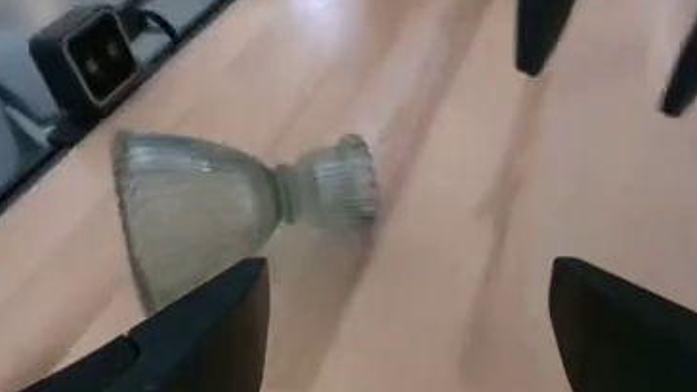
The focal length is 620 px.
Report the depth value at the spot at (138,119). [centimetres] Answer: It's roughly 35.3 centimetres from the lens.
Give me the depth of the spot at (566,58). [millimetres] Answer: I'd say 336 millimetres.
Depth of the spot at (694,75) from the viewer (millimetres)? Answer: Approximately 138 millimetres.
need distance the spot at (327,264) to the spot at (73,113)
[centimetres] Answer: About 19.3 centimetres apart.
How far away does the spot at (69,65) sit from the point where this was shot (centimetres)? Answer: 32.8 centimetres.
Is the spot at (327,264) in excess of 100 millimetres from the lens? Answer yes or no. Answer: yes
